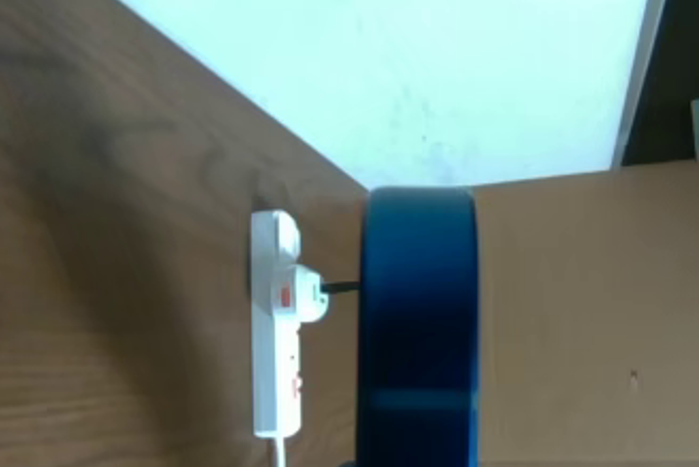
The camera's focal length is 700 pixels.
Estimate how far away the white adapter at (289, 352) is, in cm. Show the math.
Physical size ≈ 20.4 cm
Edges: (286, 213), (292, 433)
Apparent size = √((292 - 286)² + (433 - 213)²) = 220 px
Depth = focal length × physical size / apparent size = 700 × 20.4 / 220 = 64.9 cm
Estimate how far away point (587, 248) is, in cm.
98.6
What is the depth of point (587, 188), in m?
0.999
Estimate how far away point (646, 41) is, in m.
0.591
